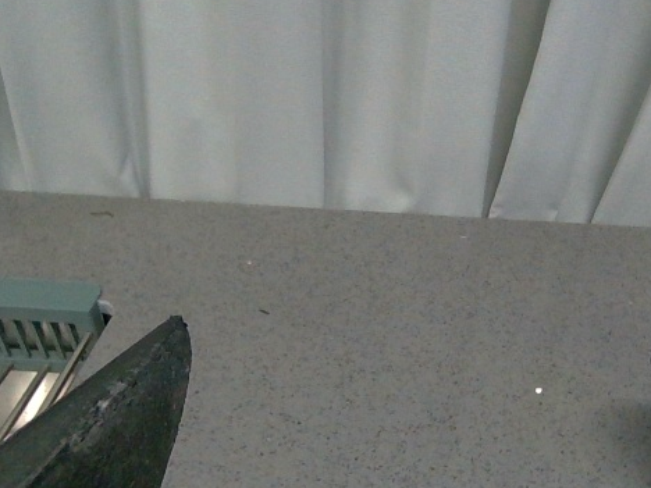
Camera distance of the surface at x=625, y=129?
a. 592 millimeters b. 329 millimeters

a.

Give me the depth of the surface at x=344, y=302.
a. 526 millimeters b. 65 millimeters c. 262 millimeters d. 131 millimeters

a.

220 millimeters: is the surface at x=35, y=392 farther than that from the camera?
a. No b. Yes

b.

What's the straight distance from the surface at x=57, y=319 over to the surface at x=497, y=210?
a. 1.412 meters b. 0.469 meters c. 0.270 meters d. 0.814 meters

b.

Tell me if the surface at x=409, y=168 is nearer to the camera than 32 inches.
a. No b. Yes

b.

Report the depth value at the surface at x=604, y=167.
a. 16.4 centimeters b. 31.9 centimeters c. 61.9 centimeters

c.

